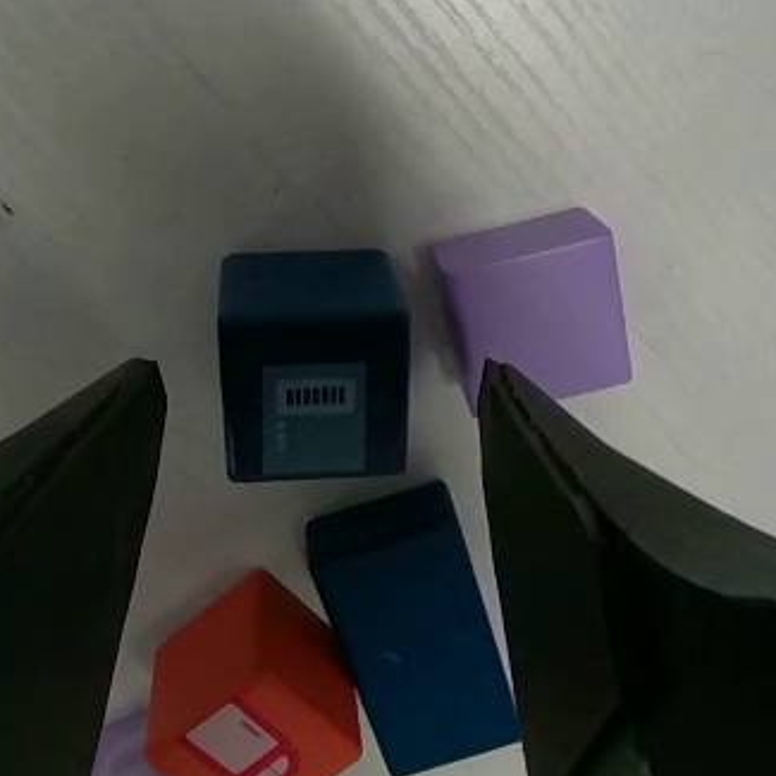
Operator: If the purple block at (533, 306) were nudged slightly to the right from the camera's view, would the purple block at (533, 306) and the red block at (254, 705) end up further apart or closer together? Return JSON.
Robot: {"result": "further apart"}
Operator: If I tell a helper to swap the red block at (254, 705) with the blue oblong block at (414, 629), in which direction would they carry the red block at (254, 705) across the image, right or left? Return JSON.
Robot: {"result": "right"}
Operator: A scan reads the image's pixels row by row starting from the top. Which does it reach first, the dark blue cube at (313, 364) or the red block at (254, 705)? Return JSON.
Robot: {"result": "the dark blue cube"}
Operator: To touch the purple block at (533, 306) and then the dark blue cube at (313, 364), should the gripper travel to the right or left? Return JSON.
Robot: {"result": "left"}
